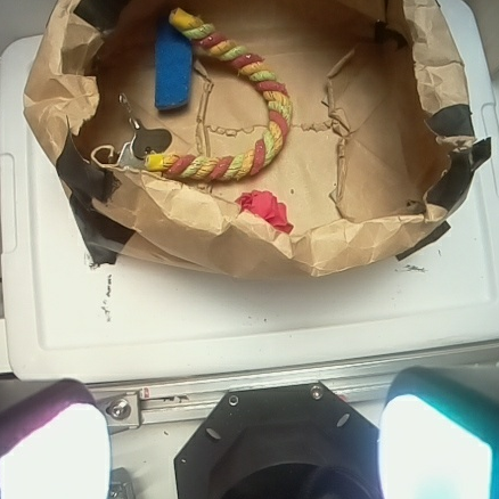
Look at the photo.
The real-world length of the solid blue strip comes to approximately 0.064 m.
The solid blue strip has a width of 0.029 m.
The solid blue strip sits 0.294 m from the camera.
